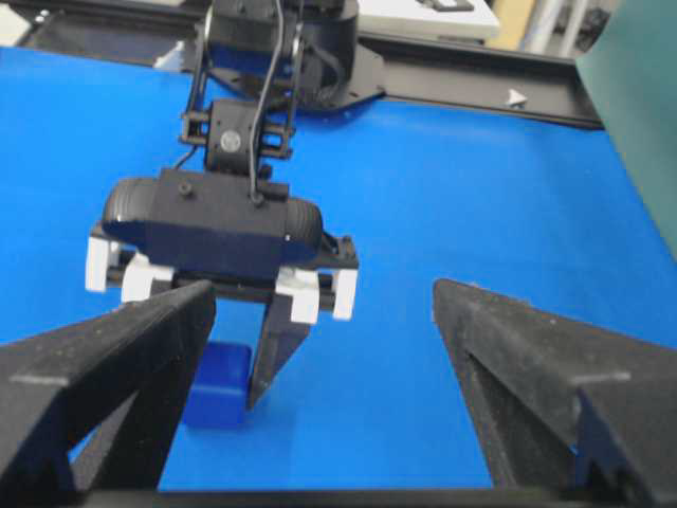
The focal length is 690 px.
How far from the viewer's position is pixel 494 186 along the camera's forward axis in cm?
67.1

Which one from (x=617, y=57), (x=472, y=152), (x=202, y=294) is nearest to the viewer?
(x=202, y=294)

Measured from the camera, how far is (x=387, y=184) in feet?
2.13

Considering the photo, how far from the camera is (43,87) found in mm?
684

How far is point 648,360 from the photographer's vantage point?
0.310 feet

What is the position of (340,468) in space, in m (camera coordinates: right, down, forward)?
(0.004, 0.124, 0.417)

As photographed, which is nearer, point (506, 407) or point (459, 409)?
point (506, 407)

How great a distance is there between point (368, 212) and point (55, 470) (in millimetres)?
536

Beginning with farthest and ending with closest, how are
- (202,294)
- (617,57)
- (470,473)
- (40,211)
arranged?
(617,57), (40,211), (470,473), (202,294)

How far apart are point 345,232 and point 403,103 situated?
0.25m

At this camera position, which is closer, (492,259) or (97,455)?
(97,455)

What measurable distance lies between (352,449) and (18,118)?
447mm

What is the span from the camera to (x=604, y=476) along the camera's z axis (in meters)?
0.08

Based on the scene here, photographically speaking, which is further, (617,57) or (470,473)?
(617,57)

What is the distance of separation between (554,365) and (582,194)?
0.63 metres

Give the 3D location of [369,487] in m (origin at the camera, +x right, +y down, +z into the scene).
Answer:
(0.021, 0.134, 0.411)

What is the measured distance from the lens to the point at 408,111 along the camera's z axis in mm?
755

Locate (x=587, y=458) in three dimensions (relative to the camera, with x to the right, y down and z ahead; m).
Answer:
(0.032, 0.024, 0.086)

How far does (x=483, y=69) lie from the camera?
0.87 meters

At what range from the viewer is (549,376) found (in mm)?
96

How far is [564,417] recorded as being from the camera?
91mm

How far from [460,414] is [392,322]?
8.9 centimetres

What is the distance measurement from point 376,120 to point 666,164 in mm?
292
